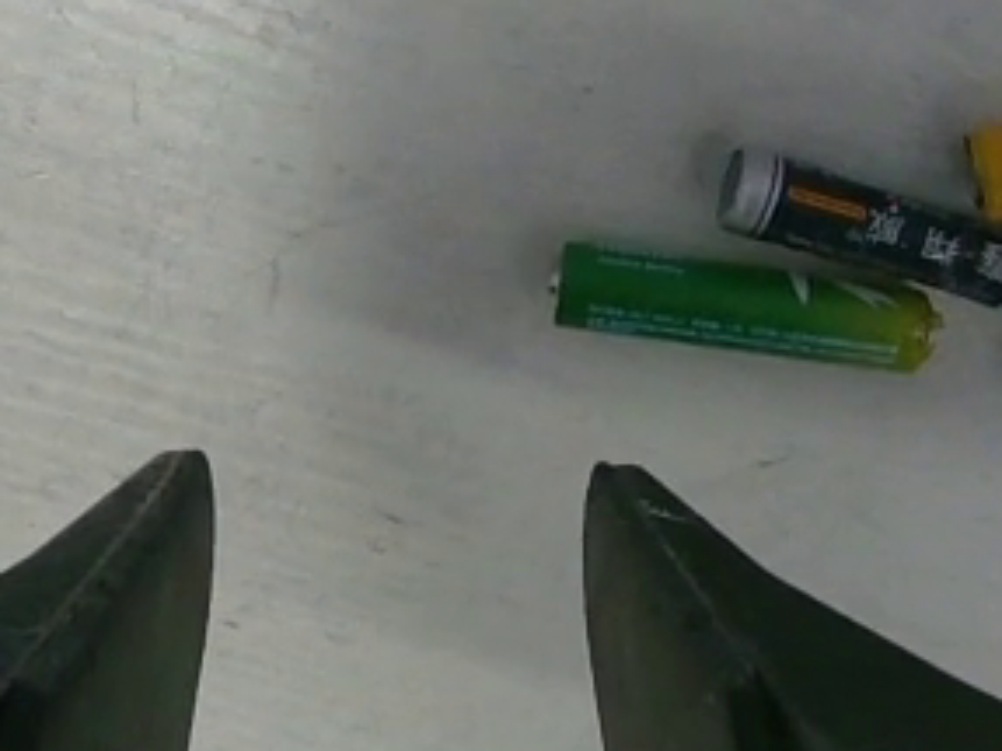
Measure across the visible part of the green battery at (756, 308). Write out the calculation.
Physical size ≈ 4.3 cm
Opposite edges: (556, 282), (933, 332)
Apparent size = √((933 − 556)² + (332 − 282)²) = 380 px
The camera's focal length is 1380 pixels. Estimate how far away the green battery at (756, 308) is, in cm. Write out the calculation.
Depth = focal length × physical size ÷ apparent size = 1380 × 4.3 ÷ 380 = 15.6 cm
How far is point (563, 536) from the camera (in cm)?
18.8
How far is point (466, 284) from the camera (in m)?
0.170
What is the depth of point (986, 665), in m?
0.191
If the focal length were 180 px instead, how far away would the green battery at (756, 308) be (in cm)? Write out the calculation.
Depth = focal length × physical size ÷ apparent size = 180 × 4.3 ÷ 380 = 2.0 cm
